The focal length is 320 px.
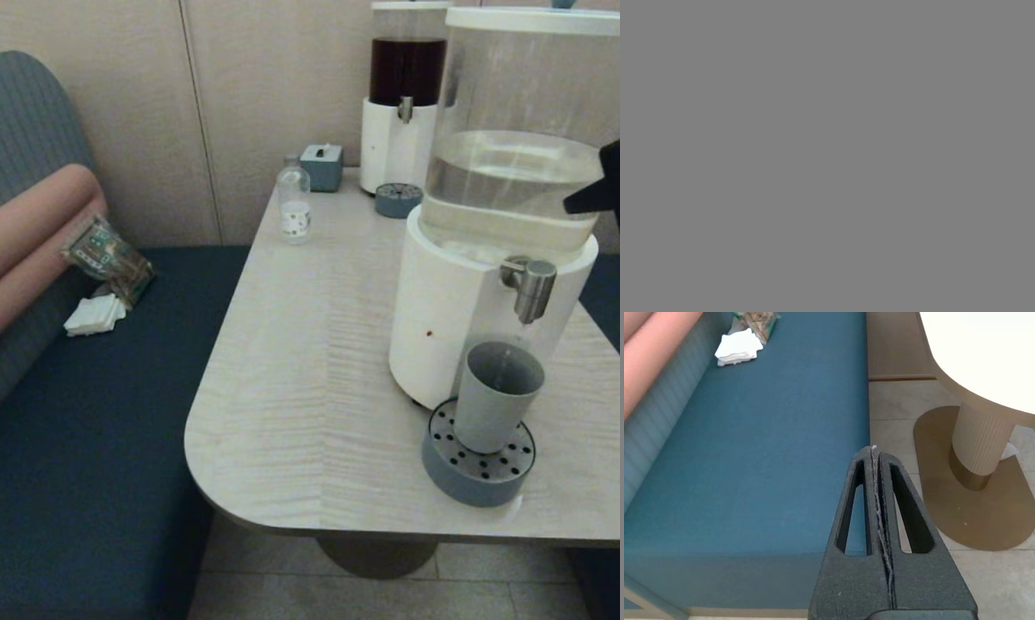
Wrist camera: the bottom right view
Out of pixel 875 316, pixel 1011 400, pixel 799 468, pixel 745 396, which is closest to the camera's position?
pixel 1011 400

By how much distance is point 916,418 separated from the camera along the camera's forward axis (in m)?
1.45

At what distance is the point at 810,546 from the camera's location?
1.887 ft

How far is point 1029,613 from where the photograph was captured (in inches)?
35.07

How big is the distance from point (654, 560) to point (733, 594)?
0.22 m

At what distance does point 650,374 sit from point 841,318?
28.05 inches

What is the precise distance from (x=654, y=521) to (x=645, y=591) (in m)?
0.21

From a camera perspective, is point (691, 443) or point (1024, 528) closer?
point (691, 443)

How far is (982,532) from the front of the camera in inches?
41.56

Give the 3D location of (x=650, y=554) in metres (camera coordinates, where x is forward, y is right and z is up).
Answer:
(0.593, -0.326, -0.162)

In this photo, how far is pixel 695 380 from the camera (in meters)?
0.96

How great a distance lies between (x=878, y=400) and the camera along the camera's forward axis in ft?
5.14

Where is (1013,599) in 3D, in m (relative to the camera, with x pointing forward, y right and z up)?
(0.923, 0.548, -0.398)

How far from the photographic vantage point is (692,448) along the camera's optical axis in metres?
0.77

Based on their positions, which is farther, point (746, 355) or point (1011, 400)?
point (746, 355)

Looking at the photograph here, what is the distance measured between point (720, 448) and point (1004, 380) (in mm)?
603

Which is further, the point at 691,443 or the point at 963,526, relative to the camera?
the point at 963,526

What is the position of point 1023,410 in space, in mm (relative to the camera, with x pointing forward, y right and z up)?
(348, 216, 62)

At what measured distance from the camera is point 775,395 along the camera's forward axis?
88.5 cm

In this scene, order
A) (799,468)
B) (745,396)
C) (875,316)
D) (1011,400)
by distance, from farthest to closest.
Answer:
1. (875,316)
2. (745,396)
3. (799,468)
4. (1011,400)

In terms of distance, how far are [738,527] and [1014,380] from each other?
508mm

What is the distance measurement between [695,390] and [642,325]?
24.7cm

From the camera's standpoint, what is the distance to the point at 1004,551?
1.02 meters
